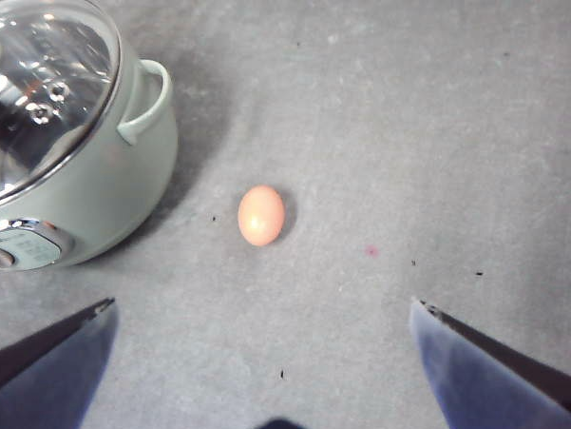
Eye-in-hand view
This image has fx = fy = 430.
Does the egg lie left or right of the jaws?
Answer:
In the photo, the egg is found to the left of the gripper.
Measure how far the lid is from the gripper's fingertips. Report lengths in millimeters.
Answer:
The distance separating the lid from the fingertips is 398 mm.
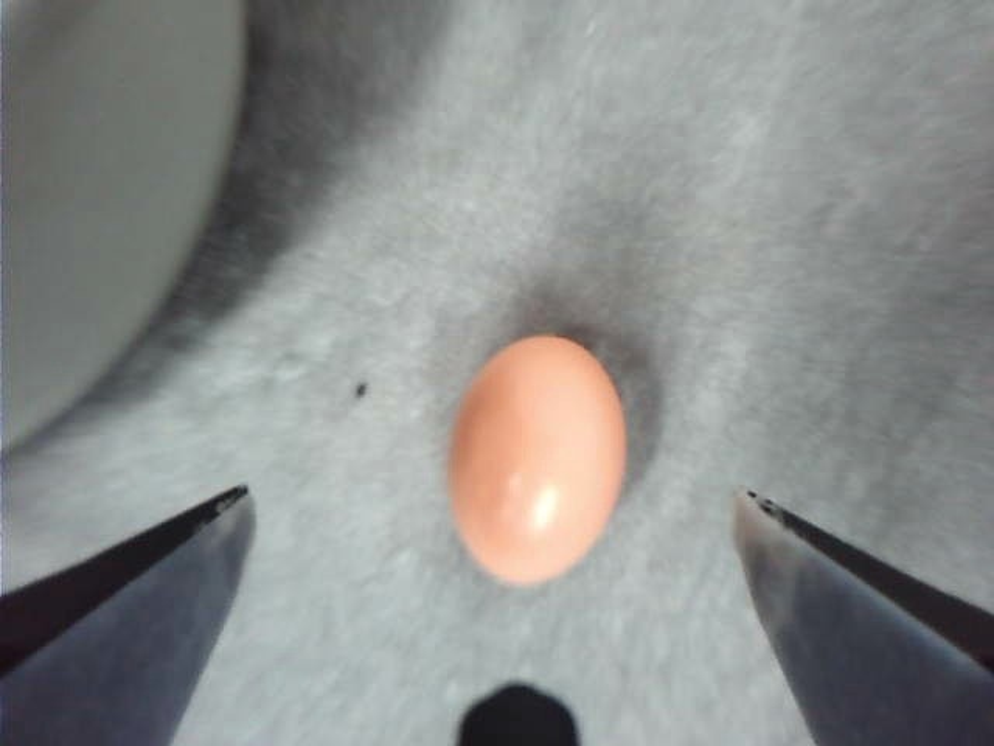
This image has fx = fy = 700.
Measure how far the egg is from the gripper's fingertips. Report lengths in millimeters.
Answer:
The distance separating the egg from the fingertips is 24 mm.
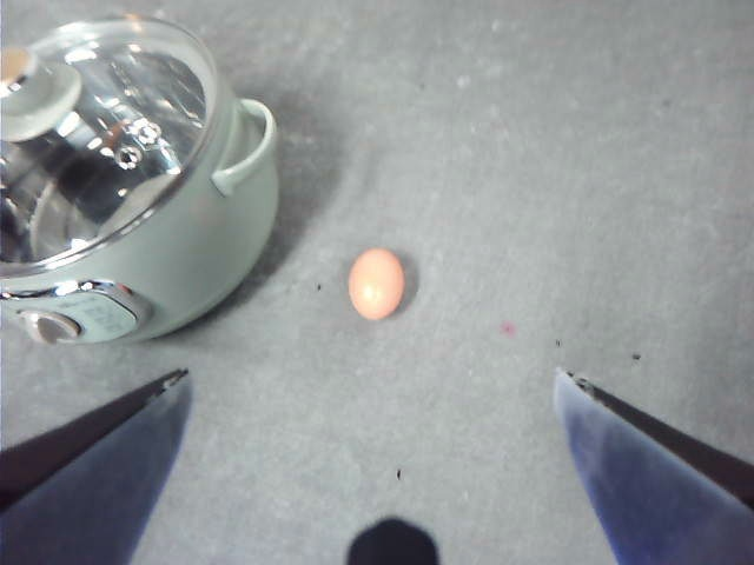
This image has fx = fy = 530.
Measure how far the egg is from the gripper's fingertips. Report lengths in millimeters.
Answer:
The distance separating the egg from the fingertips is 262 mm.
